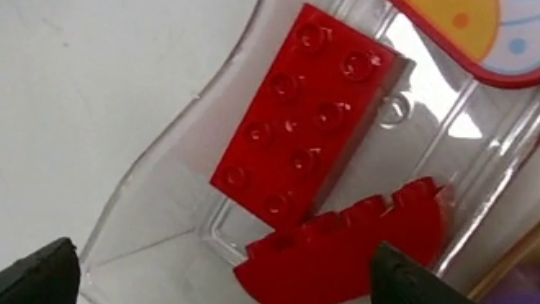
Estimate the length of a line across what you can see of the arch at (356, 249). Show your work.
Real size ≈ 6.1 cm
Opposite edges: (246, 290), (450, 216)
Apparent size = √((450 − 246)² + (290 − 216)²) = 217 px
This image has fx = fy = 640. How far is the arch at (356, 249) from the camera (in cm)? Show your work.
Depth = focal length × real size / apparent size = 640 × 6.1 / 217 = 18.0 cm
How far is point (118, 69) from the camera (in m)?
0.237
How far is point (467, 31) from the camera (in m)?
0.154
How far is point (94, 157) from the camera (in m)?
0.246
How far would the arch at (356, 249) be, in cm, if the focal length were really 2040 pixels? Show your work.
Depth = focal length × real size / apparent size = 2040 × 6.1 / 217 = 57.3 cm
